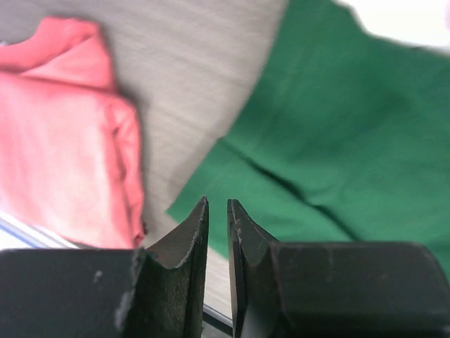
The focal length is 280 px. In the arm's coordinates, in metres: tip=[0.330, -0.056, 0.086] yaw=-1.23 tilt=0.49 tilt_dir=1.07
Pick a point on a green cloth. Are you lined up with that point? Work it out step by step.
Green cloth: at (333, 153)
Going straight down, the gripper lands at: (249, 154)
Error right in the picture ≈ 0.057 m
Error up in the picture ≈ 0.009 m
Picture right, in the arm's axes = (cos(yaw), sin(yaw)) = (cos(-1.23), sin(-1.23)) = (0.334, -0.942)
Picture up, in the arm's axes = (-sin(yaw), cos(yaw)) = (0.942, 0.334)
Move = error right * picture right + error up * picture up = 0.057 * (0.334, -0.942) + 0.009 * (0.942, 0.334) = (0.028, -0.051) m
Target = tip + move = (0.330, -0.056) + (0.028, -0.051) = (0.358, -0.107) m
Distance to move = sqrt(0.028^2 + (-0.051)^2) = 0.058 m
Lined up (within 0.02 m)? 0.058 >= 0.02, so no
